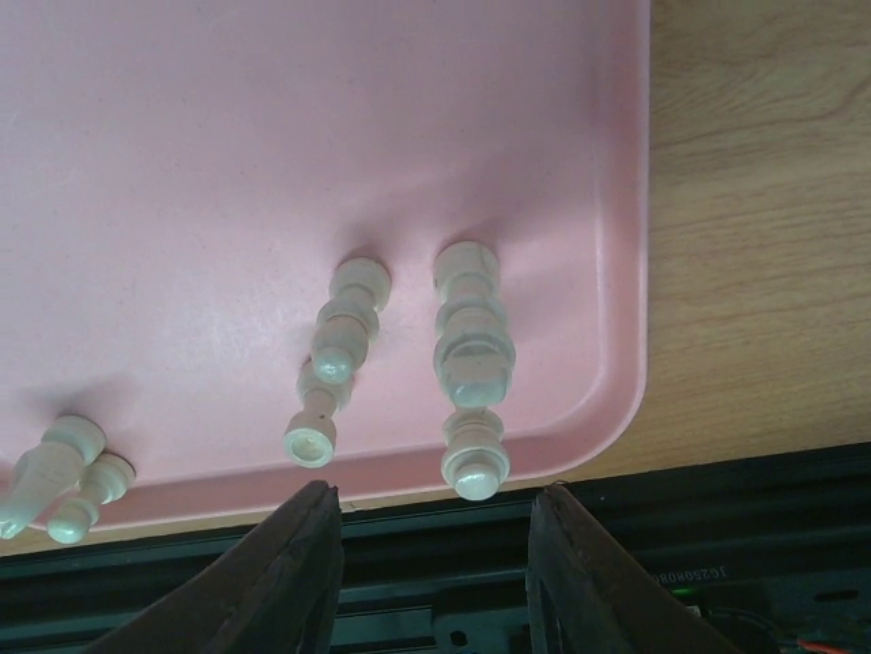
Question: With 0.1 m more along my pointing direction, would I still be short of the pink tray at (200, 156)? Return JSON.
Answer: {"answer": false}

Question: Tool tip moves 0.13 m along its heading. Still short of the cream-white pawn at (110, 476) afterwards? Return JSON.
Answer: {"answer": false}

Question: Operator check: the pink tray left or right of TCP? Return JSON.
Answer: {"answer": "left"}

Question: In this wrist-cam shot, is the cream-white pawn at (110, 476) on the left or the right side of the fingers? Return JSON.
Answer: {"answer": "left"}

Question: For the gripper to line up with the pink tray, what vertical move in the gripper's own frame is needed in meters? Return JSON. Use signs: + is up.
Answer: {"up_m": 0.053}

